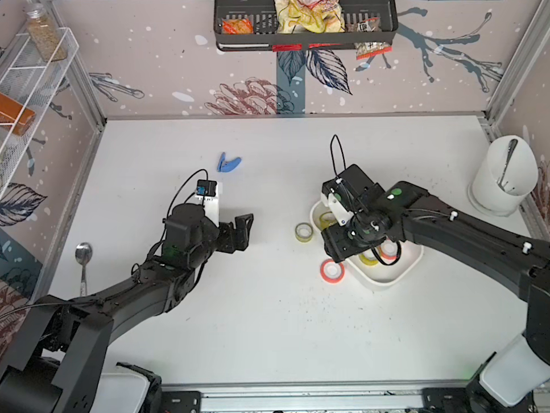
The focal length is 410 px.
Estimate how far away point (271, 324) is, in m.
0.85
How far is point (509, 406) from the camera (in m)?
0.62
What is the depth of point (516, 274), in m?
0.47
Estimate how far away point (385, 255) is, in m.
0.94
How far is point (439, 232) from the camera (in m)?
0.55
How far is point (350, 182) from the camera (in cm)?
68.0
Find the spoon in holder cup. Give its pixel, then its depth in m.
(511, 148), 0.964 m
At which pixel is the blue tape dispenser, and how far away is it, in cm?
(225, 165), 109.2 cm
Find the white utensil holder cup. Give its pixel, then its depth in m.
(505, 177), 0.976 m
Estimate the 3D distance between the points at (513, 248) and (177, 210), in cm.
50.2
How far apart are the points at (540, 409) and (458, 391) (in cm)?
15.3
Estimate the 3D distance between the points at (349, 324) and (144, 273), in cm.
44.6
